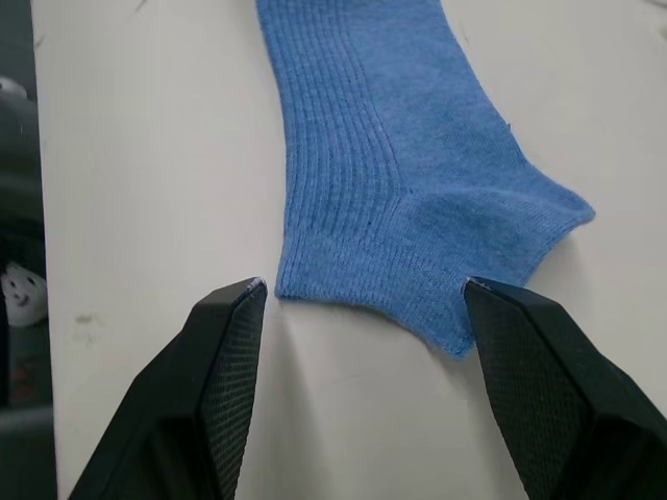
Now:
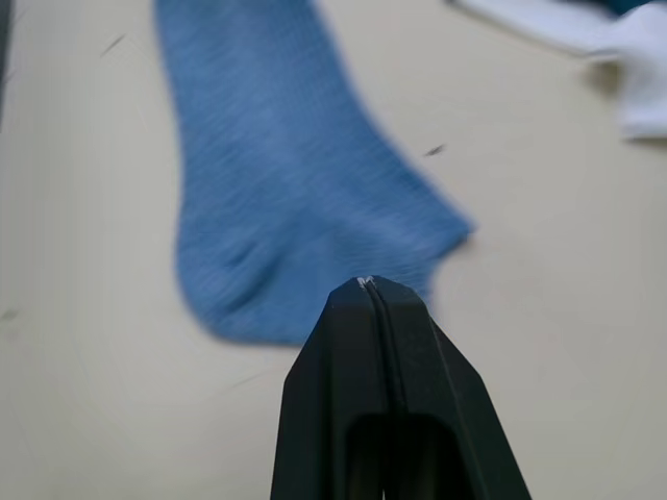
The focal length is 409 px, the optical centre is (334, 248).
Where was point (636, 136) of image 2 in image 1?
out of view
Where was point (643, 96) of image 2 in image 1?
out of view
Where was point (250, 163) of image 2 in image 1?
[317, 151]
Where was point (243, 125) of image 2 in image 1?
[305, 106]
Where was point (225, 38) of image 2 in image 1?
out of view
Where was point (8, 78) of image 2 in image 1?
[44, 46]
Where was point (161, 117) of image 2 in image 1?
[213, 93]
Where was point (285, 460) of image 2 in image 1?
on the gripper
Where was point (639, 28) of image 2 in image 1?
out of view
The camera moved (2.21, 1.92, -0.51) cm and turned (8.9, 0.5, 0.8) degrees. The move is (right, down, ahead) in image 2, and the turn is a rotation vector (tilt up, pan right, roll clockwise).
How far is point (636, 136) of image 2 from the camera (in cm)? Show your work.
In image 1: out of view, so can't triangulate
Estimated depth ≈ 17.6 cm
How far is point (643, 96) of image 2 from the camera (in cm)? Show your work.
In image 1: out of view, so can't triangulate
Estimated depth ≈ 18.4 cm
